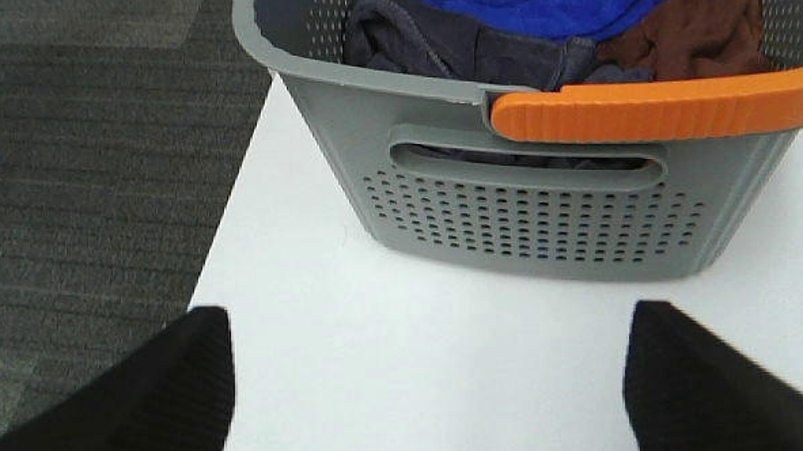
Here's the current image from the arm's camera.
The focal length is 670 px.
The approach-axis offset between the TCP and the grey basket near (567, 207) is 7.8in.
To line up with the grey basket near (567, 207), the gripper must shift right.
